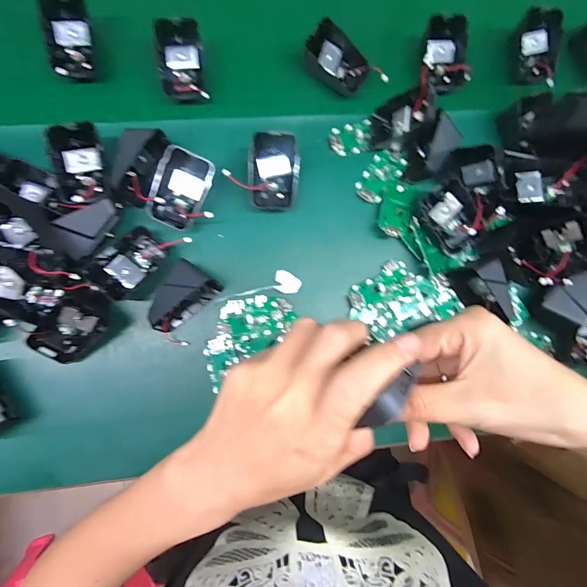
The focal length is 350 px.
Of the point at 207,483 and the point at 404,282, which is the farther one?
the point at 404,282

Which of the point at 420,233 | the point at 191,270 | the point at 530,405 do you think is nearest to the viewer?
the point at 530,405

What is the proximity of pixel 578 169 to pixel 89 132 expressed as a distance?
0.442 m

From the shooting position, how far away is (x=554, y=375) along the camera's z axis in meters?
0.178

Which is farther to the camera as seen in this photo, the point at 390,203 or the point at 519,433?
the point at 390,203

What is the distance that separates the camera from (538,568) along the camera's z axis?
0.365 meters

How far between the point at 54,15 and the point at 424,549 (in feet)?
1.803

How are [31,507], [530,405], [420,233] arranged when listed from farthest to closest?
[31,507] → [420,233] → [530,405]

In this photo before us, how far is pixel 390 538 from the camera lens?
9.58 inches

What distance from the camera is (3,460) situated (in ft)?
1.081

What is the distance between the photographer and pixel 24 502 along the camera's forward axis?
113.3cm

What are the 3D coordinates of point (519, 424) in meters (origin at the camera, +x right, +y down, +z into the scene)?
(0.113, 0.065, 0.175)

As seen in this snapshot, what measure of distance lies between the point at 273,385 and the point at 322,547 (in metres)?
0.151

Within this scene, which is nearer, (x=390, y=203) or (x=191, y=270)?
(x=191, y=270)

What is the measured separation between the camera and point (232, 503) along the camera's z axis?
0.189 m

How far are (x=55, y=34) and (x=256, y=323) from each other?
1.132 feet

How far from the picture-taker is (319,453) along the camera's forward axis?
0.531 ft

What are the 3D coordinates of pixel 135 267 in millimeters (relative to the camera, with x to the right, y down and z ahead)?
(-149, -25, 330)

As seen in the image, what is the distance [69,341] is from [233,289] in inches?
6.20

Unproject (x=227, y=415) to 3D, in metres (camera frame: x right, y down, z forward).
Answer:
(-0.035, 0.065, 0.187)

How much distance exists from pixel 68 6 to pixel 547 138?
0.481 metres

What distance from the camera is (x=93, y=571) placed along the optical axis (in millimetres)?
223

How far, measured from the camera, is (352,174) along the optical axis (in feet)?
1.214
